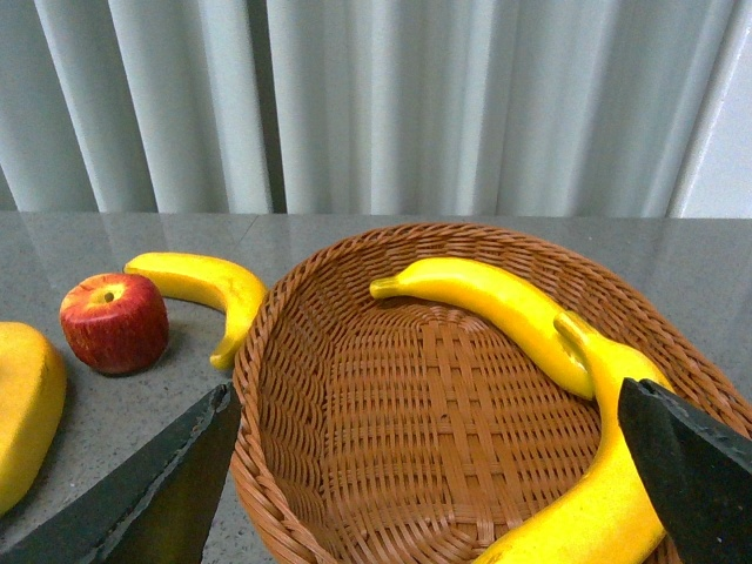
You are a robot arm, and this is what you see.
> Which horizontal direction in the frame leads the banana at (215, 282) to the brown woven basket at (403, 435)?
right
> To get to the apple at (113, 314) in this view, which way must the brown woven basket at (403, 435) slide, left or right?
left
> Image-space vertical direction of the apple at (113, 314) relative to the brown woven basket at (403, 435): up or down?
up
